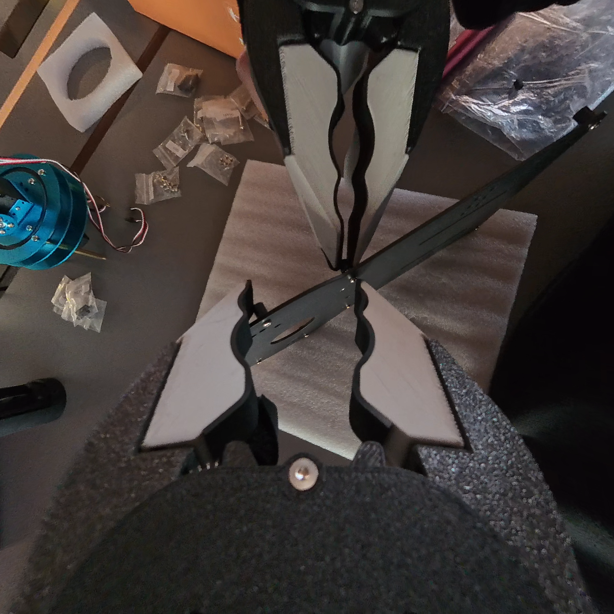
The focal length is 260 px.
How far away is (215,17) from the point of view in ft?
0.923

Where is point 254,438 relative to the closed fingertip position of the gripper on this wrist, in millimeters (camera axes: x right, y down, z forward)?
(-57, 158, 127)

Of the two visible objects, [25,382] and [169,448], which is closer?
[169,448]

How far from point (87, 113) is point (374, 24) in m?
0.422

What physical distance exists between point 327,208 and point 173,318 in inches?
10.03

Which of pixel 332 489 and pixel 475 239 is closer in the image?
pixel 332 489

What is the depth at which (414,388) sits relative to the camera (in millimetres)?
74

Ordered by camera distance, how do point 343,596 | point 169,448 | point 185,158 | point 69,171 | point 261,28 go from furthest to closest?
1. point 185,158
2. point 69,171
3. point 261,28
4. point 169,448
5. point 343,596

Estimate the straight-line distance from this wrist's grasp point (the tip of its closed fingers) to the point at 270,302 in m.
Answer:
0.142

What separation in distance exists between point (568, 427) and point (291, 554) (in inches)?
10.31

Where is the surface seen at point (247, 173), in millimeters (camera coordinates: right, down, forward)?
(-71, -160, 307)

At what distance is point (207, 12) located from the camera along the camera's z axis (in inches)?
11.09

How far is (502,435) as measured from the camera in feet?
0.205

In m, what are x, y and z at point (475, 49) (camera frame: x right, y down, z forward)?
(0.177, -0.271, 0.271)

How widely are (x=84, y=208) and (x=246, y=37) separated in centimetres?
28.8

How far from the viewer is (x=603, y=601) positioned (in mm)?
174

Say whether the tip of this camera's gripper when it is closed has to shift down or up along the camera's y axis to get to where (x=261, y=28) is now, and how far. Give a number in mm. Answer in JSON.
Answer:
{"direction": "up", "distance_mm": 100}

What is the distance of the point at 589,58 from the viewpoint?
25.0 cm

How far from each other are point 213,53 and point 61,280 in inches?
14.14

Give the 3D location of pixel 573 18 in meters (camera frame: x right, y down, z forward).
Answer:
(0.266, -0.287, 0.257)

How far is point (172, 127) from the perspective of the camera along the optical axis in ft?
1.097

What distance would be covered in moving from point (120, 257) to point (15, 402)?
19.4 centimetres

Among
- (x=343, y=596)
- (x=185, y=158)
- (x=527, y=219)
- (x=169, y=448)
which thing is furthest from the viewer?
(x=185, y=158)

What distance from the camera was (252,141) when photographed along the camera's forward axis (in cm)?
31.2

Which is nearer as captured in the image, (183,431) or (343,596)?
(343,596)

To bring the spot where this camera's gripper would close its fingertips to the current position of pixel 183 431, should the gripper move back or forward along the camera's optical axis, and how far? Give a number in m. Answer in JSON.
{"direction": "back", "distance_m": 0.090}

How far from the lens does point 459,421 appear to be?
66 millimetres
